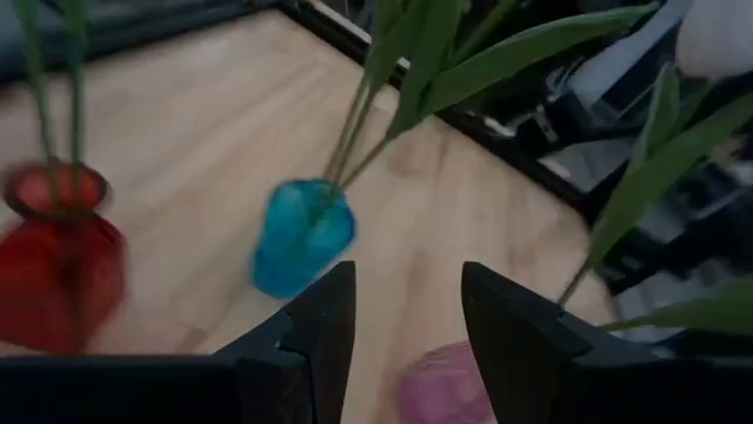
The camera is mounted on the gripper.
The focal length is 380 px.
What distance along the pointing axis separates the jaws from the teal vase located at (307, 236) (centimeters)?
16.2 cm
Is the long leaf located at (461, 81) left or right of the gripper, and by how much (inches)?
1.0 in to the right
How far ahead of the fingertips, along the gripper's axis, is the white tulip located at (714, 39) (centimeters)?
7.6 cm
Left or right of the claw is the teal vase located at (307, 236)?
left
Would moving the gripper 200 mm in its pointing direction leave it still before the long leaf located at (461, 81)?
nope
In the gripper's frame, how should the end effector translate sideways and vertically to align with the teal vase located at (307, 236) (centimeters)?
6.3 cm to the left, 5.5 cm down
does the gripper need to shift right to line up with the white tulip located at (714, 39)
yep
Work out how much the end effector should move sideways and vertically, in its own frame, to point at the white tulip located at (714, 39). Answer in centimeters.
12.9 cm to the right, 7.1 cm up
